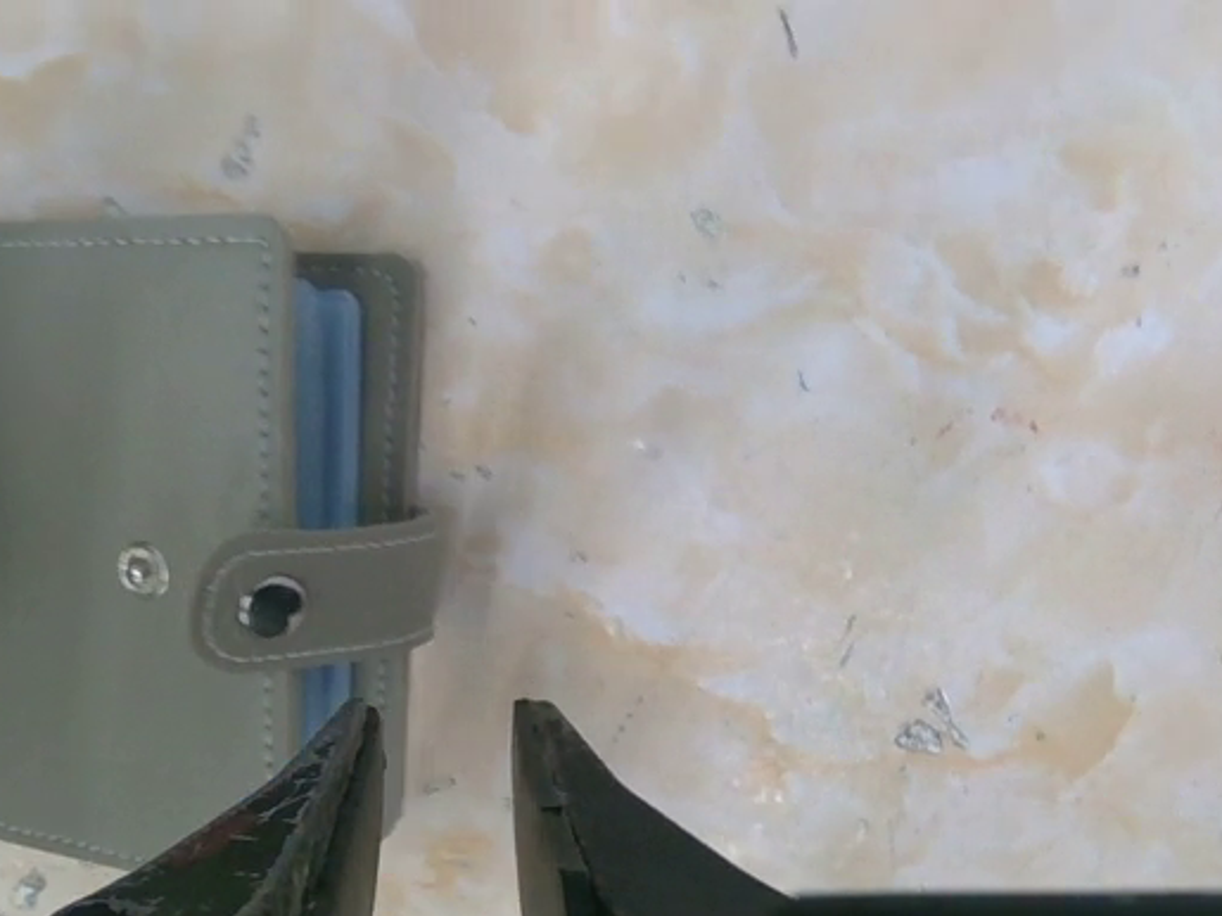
1. Where, right or left, would the card holder at (186,535) be in a top-bottom flipped copy of the picture?
left
2. Which side of centre would the card holder at (186,535) appear on in a copy of this photo wrongly mirrored left-to-right twice, left or right?
left
